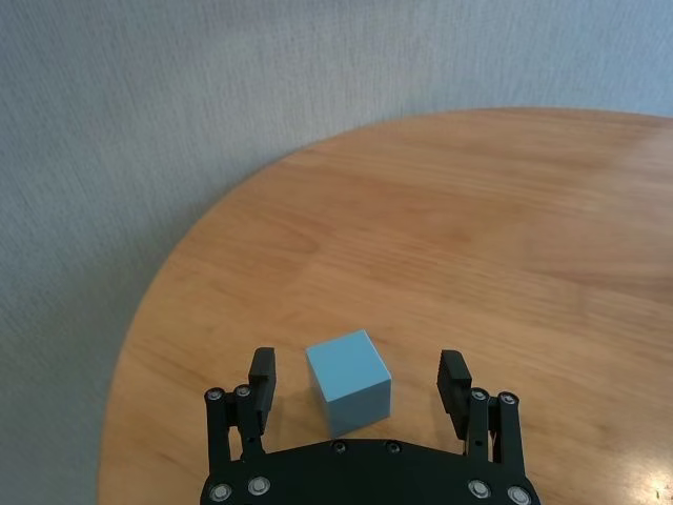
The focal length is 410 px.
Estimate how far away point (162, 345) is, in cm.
23.5
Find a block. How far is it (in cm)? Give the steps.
Location: (351, 376)
Edge pixels: (338, 338), (367, 424)
Apparent span = √((367 − 338)² + (424 − 338)²) = 91 px
Actual span ≈ 4.1 cm
Depth = focal length × actual span ÷ apparent span = 410 × 4.1 ÷ 91 = 18.5 cm
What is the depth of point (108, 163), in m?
0.333
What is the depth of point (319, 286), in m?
0.265
